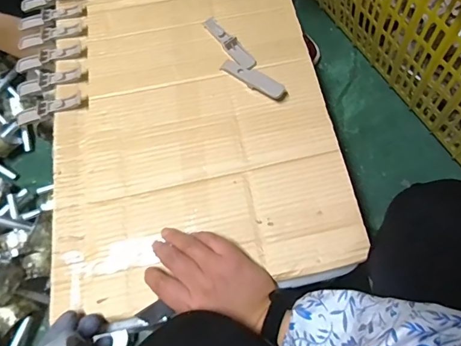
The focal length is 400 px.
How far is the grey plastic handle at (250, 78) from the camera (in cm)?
53.5
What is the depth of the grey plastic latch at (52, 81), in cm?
53.7
